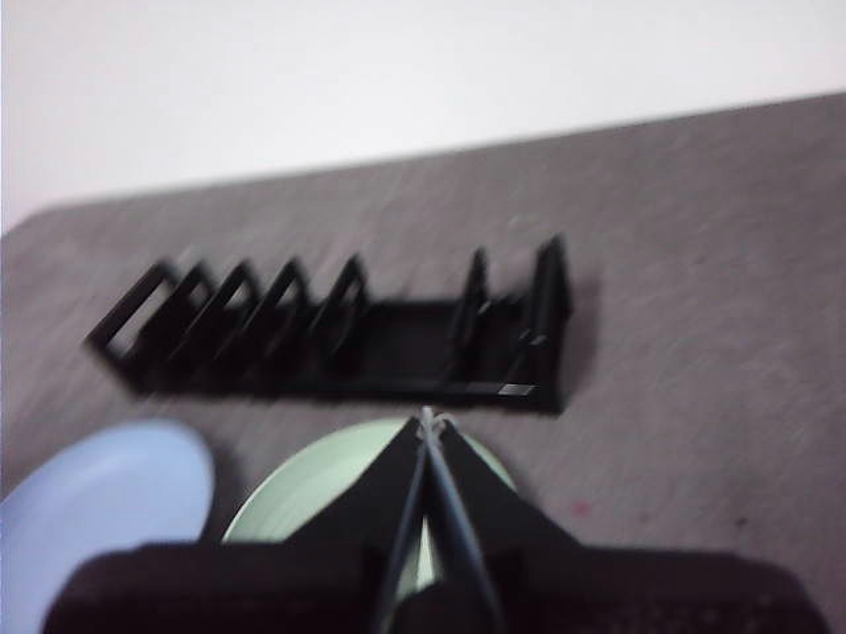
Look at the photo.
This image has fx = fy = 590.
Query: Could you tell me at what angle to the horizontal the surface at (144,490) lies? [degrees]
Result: about 4°
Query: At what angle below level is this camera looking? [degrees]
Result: about 39°
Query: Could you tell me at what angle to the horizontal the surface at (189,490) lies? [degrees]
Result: about 25°
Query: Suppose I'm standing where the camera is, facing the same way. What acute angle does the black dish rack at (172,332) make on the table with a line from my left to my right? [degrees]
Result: about 19°
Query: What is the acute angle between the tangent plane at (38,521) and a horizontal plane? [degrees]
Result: about 30°
